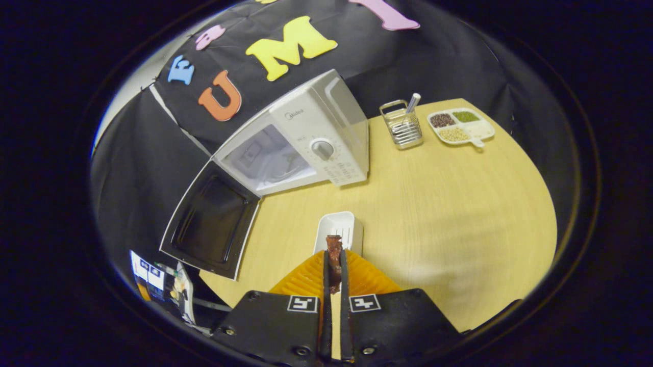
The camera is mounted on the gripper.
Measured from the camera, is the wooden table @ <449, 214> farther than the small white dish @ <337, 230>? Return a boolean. false
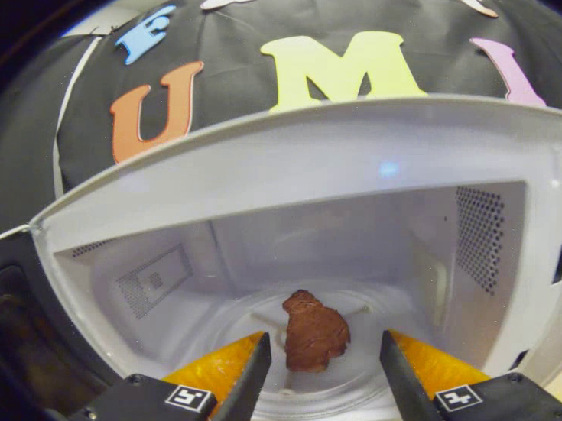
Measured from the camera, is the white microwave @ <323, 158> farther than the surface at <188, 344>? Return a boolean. false
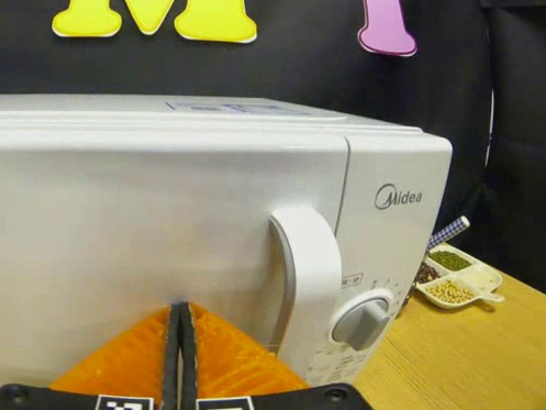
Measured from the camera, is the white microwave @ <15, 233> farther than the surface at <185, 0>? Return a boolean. false
